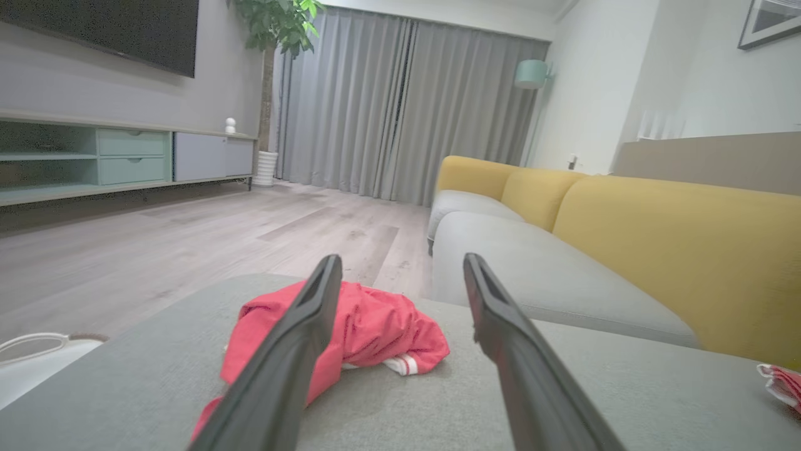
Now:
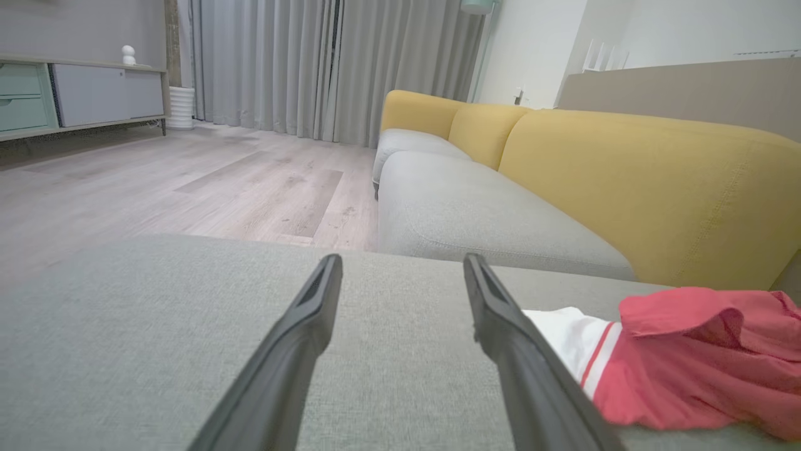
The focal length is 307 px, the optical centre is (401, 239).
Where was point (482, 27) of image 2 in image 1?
[535, 100]
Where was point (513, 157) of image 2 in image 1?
[567, 220]
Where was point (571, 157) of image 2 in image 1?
[627, 222]
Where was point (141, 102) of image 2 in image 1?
[235, 163]
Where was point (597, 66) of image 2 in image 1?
[652, 135]
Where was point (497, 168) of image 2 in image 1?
[551, 230]
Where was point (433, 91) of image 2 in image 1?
[486, 157]
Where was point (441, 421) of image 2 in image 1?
[502, 435]
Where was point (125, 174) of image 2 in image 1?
[218, 222]
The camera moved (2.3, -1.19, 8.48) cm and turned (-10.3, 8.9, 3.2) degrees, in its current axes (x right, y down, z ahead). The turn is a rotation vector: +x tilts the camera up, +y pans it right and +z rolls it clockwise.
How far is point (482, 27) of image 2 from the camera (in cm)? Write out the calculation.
Match in image 1: (535, 100)
Lens distortion: small
Without the rotation = (535, 100) rotated by (10.3, -8.9, -3.2) degrees = (482, 30)
Parallax in y = 30 - 27 = 3 px, too small to triangulate
Depth ~ 314.2 cm
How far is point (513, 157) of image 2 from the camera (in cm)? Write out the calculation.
Match in image 1: (567, 220)
Lens distortion: small
Without the rotation = (567, 220) rotated by (10.3, -8.9, -3.2) degrees = (511, 159)
Parallax in x = 511 - 513 = -2 px, too small to triangulate
Depth ~ 150.4 cm
